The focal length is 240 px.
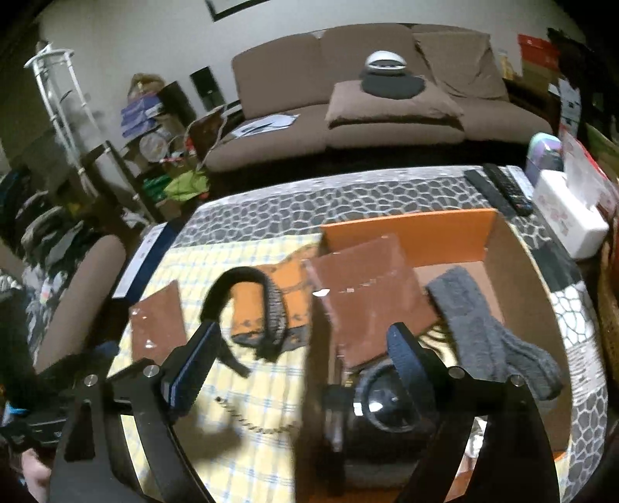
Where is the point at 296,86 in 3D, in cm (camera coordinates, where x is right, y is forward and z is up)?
(-4.5, 118.5, 104.3)

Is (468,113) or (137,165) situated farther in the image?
(137,165)

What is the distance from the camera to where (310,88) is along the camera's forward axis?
3.863 ft

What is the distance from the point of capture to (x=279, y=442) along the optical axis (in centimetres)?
20.4

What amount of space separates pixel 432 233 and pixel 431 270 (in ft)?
0.20

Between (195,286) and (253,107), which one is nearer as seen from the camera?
(195,286)

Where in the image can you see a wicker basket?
[611,294]

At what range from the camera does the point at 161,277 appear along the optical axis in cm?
45.8

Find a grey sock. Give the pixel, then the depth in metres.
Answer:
(476, 321), 0.185 metres

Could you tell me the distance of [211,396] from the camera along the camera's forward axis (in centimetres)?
25.8

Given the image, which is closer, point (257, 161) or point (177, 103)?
point (257, 161)

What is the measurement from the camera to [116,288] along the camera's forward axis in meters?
0.71

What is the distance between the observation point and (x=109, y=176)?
1.17 meters

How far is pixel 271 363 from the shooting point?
0.906ft

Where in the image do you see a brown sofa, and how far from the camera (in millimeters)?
(348, 116), 792 millimeters

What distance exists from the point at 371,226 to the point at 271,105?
4.583ft

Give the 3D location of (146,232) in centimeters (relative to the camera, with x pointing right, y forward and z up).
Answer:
(-76.0, 96.7, 11.9)

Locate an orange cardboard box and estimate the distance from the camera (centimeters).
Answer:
(410,232), 27.1 centimeters

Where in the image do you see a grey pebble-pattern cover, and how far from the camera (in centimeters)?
(348, 197), 47.1 centimeters

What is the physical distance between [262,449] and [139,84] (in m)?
2.11

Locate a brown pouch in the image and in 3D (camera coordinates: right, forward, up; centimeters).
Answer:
(368, 294), at (6.4, 23.2, -3.7)

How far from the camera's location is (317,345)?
202mm

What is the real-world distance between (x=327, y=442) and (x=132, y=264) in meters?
0.95
